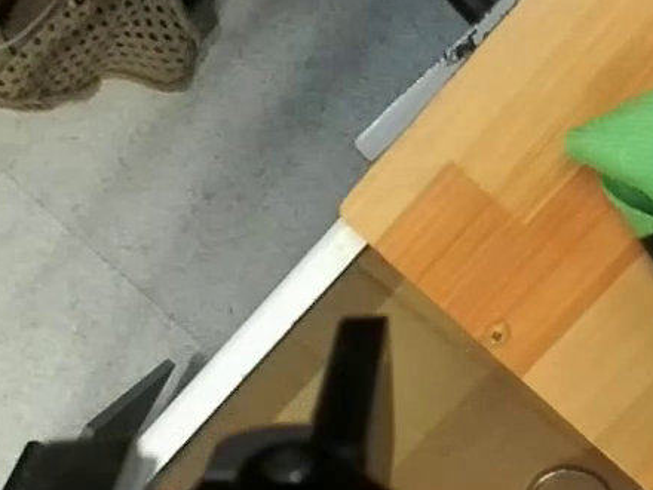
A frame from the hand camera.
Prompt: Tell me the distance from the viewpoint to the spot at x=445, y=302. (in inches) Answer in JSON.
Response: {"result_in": 13.4}

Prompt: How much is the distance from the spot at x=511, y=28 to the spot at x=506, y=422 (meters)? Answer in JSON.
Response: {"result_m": 0.187}

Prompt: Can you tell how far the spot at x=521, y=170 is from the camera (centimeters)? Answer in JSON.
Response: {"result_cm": 32.7}

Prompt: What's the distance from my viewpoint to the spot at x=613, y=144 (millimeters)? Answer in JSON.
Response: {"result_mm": 299}

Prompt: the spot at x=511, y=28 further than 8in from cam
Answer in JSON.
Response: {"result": true}

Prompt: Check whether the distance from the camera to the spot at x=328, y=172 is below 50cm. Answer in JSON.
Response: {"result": false}

